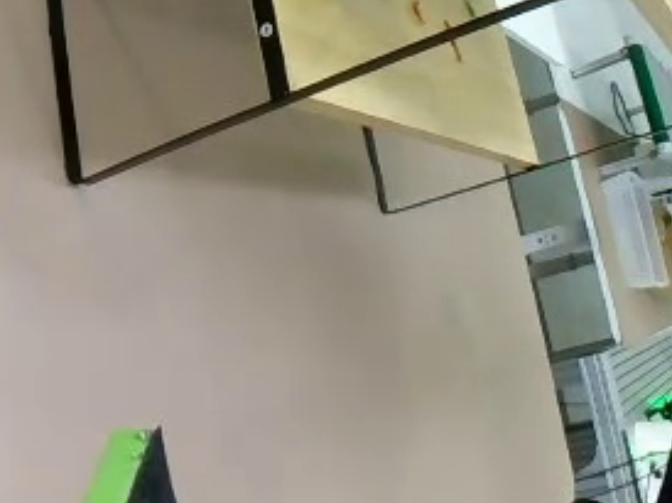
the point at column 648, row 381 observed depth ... 2720 mm
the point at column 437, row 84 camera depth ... 629 mm
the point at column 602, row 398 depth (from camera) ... 2340 mm
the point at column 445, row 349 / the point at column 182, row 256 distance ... 418 mm
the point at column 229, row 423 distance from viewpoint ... 604 mm
